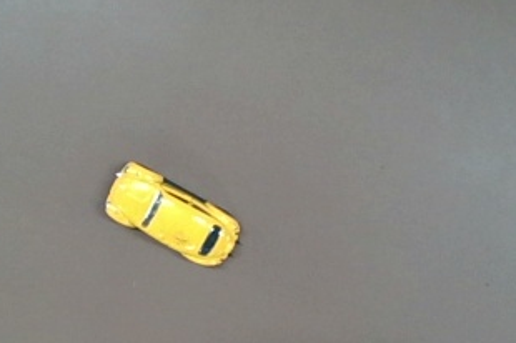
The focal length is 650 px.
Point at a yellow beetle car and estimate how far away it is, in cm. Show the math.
Pixel: (148, 203)
Endpoints: (113, 185), (234, 248)
Size in pixels = √((234 − 113)² + (248 − 185)²) = 136 px
Real size ≈ 10.6 cm
Depth = focal length × real size ÷ size in pixels = 650 × 10.6 ÷ 136 = 50.7 cm
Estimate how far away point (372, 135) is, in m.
0.51
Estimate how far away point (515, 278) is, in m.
0.52
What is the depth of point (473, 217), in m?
0.51
